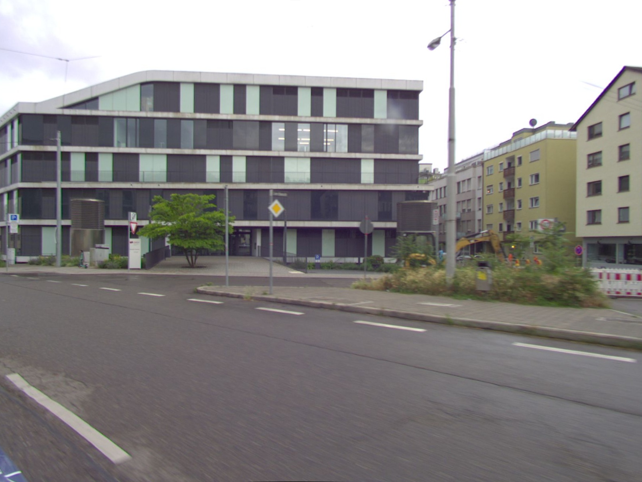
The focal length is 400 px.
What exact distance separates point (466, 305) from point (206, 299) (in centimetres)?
813

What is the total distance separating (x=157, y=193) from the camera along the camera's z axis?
39127 mm

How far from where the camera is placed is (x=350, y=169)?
42776mm

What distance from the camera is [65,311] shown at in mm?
10527

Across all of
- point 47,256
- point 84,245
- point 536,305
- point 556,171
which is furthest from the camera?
point 556,171

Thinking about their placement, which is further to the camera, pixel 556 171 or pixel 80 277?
pixel 556 171

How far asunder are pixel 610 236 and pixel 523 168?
15.5 meters

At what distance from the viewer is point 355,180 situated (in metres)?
42.8

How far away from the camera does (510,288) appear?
1239cm

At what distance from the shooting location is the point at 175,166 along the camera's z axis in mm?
40481

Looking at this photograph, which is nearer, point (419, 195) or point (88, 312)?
point (88, 312)

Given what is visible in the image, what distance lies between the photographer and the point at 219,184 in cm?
4100

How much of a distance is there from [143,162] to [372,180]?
23.9m

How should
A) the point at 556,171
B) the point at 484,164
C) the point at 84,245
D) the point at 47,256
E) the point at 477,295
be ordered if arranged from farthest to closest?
1. the point at 484,164
2. the point at 556,171
3. the point at 47,256
4. the point at 84,245
5. the point at 477,295

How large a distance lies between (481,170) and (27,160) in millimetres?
58624

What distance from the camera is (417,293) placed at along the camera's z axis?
14.0 metres

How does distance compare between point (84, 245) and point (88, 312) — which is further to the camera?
point (84, 245)

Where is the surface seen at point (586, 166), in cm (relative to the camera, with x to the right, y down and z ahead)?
(2659, -725, 4174)

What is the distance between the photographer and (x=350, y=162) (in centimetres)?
4269

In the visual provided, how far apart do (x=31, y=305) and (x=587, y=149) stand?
156 ft

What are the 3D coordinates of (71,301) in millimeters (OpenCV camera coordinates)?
(-8351, 1953, 12947)

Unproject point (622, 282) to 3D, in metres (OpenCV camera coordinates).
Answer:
(11.93, 1.58, 16.60)

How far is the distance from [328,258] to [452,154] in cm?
2934
